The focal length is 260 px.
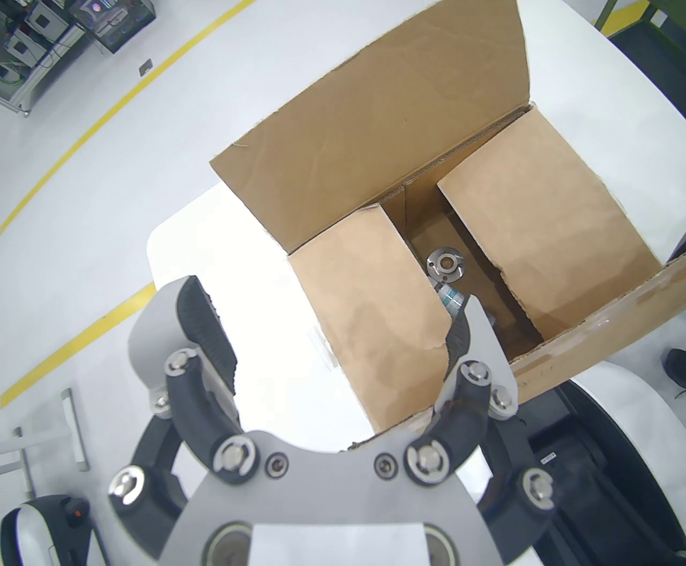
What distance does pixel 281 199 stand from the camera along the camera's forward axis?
26.3 centimetres

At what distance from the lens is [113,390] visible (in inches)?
51.58

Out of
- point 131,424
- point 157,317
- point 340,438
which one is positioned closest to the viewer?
point 157,317

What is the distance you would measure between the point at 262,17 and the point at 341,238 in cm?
197.9

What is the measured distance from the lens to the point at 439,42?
206 millimetres

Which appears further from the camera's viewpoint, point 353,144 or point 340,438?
point 340,438

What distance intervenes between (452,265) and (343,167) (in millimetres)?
239

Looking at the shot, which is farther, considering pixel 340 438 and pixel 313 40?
pixel 313 40

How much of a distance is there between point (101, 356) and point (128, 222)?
782 millimetres

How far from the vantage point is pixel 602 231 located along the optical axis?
0.726ft

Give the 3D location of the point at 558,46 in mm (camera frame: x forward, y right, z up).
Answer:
(396, 399, 425)

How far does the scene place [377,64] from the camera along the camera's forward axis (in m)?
0.21

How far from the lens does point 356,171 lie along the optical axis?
0.857 feet

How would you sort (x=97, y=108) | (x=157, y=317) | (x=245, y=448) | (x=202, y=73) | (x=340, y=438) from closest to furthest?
(x=245, y=448)
(x=157, y=317)
(x=340, y=438)
(x=202, y=73)
(x=97, y=108)

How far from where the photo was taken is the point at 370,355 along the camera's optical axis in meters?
0.26

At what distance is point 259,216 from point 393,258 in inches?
5.82

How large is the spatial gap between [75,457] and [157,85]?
2336 mm

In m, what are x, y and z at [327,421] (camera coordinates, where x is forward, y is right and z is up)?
(0.418, -0.010, -0.224)

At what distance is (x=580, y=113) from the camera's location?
37.6 cm

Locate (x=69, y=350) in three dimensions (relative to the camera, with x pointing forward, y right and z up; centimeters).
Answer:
(145.2, -161.5, -39.5)

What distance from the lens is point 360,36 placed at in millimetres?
1215

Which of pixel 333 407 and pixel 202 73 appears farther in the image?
pixel 202 73

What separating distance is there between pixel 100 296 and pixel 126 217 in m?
0.49
